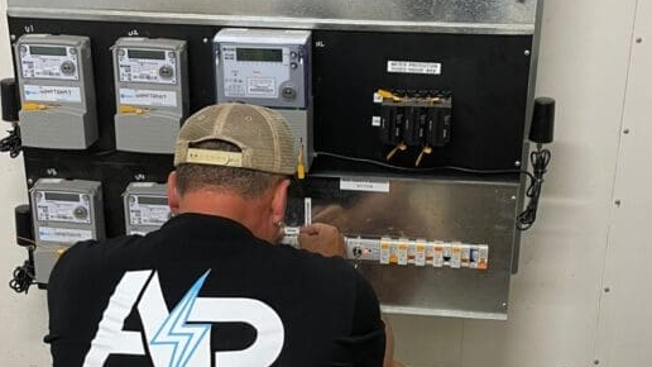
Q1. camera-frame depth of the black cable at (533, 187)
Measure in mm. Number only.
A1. 2246

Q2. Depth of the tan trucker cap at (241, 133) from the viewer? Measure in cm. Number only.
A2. 175.5

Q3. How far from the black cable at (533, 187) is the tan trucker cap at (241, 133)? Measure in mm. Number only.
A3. 725

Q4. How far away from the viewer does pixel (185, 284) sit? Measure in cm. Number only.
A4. 160.8

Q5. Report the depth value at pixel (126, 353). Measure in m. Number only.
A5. 1.599

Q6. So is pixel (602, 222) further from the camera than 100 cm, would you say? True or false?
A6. True

